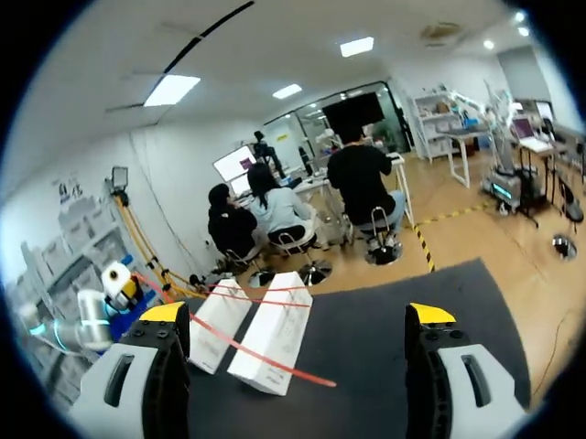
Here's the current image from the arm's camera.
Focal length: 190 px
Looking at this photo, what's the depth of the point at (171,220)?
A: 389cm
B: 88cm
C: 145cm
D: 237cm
D

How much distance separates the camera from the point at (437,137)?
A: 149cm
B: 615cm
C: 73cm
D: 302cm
D

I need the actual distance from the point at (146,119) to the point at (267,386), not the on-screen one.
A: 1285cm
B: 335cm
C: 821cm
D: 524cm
B

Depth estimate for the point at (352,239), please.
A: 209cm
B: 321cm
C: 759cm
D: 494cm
A

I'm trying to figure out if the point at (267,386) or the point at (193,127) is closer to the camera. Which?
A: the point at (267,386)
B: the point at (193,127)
A

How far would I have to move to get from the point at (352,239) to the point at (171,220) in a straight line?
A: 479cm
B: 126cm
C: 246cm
C

